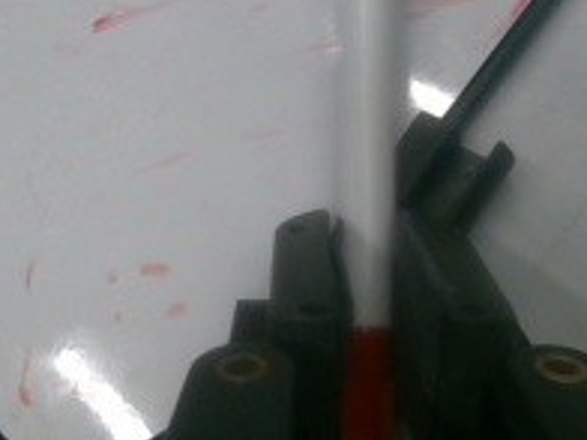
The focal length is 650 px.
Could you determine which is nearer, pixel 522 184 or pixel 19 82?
pixel 522 184

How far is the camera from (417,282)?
0.270ft

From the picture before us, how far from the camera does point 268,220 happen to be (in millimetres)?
119

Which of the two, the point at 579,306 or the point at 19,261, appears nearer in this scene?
the point at 579,306

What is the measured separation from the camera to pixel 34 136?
14.2 cm

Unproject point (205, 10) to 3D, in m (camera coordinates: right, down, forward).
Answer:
(-0.019, -0.044, 0.141)

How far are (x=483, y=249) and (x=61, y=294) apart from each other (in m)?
0.079

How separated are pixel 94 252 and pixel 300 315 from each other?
0.066 metres

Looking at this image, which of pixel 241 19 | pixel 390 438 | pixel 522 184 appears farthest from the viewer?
pixel 241 19

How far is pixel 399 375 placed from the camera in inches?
3.40

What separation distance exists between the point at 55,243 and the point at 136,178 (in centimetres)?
2.1

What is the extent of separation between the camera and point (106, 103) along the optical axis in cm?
13.9

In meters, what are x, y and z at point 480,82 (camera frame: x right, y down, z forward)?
(0.033, -0.024, 0.116)

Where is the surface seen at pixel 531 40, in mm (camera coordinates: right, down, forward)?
(44, -33, 120)

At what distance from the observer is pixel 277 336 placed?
74 millimetres

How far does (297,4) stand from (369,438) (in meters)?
0.088

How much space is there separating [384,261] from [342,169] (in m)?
0.017

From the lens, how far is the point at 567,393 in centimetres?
6.4

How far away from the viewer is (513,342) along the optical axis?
0.236ft

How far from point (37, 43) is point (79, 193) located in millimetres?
42

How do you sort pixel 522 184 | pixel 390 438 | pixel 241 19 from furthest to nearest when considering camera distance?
1. pixel 241 19
2. pixel 522 184
3. pixel 390 438

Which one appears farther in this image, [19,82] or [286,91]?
[19,82]

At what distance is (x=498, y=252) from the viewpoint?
0.109 meters
